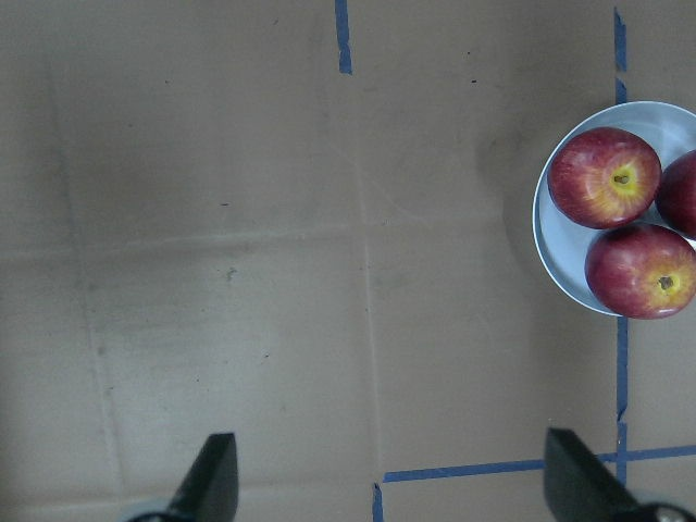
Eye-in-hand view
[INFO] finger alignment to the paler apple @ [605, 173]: right by 17.3 centimeters, then up by 10.1 centimeters
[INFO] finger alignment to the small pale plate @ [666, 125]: right by 25.4 centimeters, then up by 14.6 centimeters
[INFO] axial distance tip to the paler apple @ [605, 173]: 22.3 centimeters
